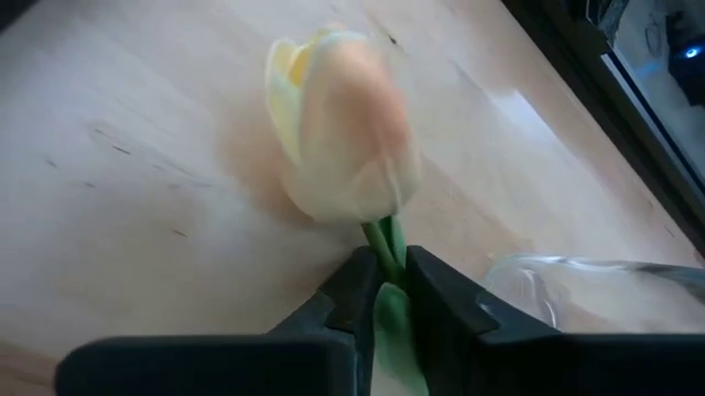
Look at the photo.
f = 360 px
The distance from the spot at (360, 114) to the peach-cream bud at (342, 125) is 0.006 metres.
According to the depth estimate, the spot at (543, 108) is 0.177 metres from the camera.
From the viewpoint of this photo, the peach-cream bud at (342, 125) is 0.097 metres away.
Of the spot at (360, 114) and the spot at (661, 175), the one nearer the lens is the spot at (360, 114).
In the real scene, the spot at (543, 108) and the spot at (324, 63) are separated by 0.131 metres, point to point.
